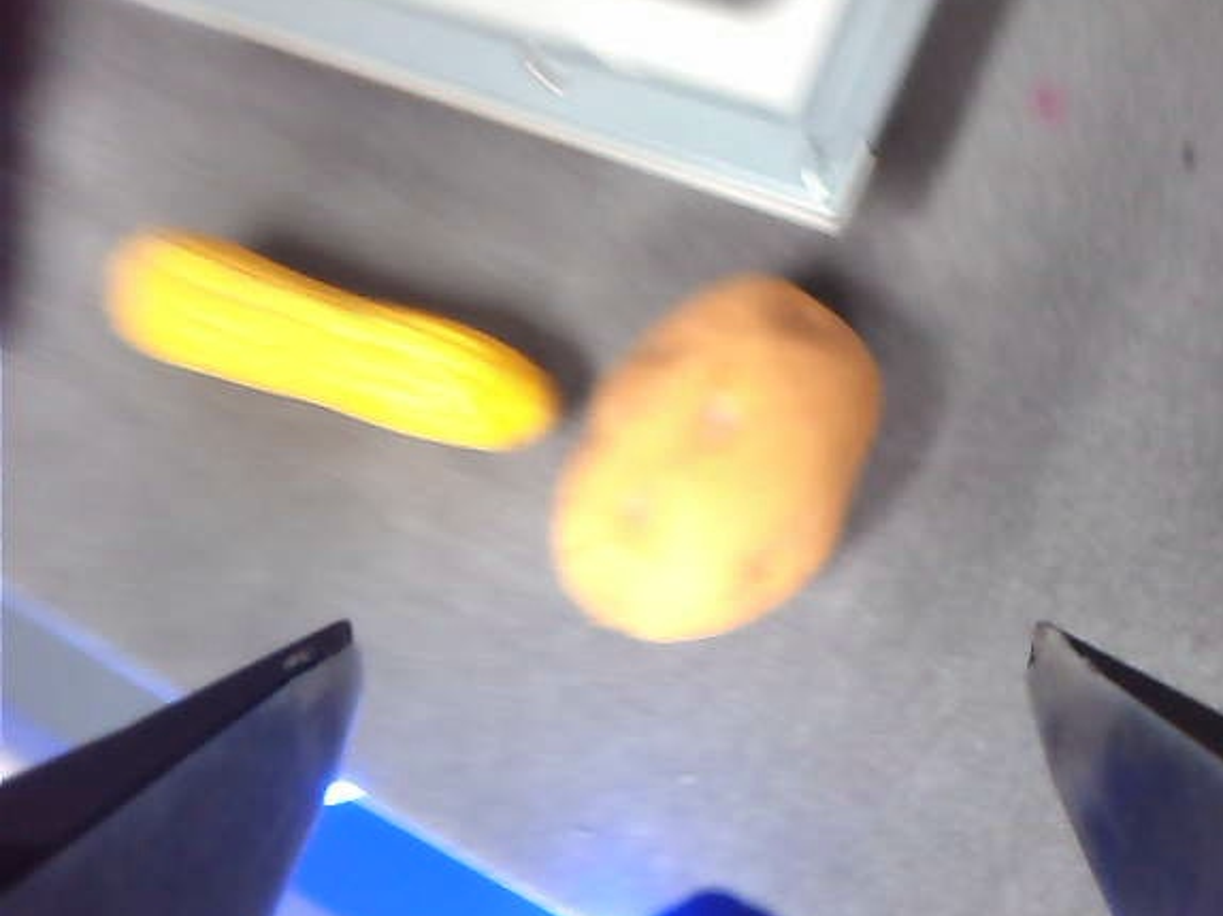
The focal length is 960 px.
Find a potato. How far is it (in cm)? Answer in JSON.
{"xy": [708, 484], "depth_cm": 20.6}
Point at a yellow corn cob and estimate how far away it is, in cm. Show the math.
Pixel: (201, 303)
Edge pixels: (315, 400), (348, 292)
Size in pixels = √((348 - 315)² + (400 - 292)²) = 113 px
Physical size ≈ 3.1 cm
Distance = focal length · physical size / size in pixels = 960 · 3.1 / 113 = 26.3 cm
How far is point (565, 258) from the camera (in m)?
0.279
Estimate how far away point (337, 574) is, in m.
0.293
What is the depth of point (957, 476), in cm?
24.9
